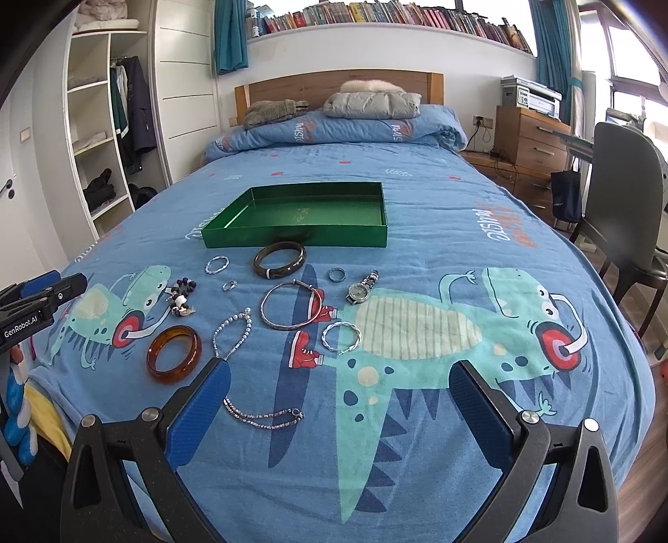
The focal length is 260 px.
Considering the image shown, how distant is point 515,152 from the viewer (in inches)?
49.42

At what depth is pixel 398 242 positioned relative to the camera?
379 millimetres

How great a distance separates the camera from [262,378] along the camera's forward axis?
0.713ft

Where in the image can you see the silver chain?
(263, 419)

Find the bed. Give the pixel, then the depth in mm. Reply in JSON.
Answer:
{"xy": [459, 209], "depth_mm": 485}

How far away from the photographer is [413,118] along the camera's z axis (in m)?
1.177

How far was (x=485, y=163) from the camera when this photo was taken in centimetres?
133.3

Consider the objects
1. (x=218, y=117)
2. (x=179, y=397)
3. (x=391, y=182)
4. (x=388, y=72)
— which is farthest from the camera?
(x=218, y=117)

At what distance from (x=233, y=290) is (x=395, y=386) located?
22.8 cm

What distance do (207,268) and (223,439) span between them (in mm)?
260

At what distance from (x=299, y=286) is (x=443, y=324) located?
0.171 meters

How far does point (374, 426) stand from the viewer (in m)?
0.183

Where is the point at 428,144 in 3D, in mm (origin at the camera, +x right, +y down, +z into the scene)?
(501, -797, 1242)

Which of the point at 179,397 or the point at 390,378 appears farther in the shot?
the point at 390,378

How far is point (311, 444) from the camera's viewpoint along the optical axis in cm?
17.5

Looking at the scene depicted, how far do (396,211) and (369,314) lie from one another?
0.903 feet

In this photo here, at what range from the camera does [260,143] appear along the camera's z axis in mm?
1310

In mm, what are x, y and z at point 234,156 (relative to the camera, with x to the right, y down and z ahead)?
(-605, -736, 1259)

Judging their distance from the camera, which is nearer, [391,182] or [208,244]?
[208,244]
